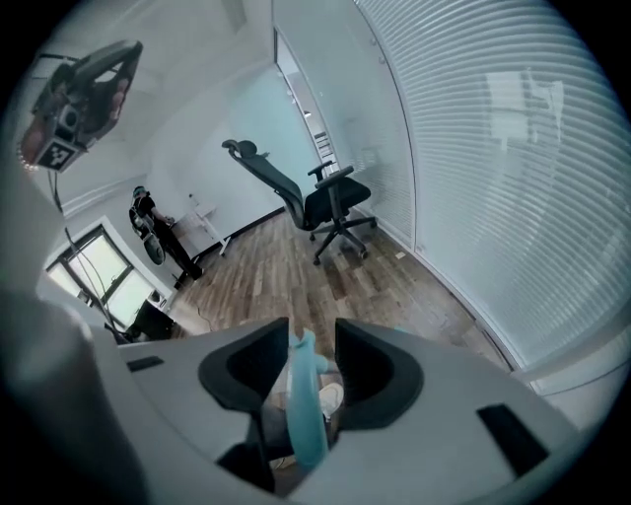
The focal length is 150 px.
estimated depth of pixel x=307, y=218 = 1.03 m.
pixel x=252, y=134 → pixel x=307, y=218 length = 2.00 m.
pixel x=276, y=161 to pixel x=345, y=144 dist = 1.45 m.
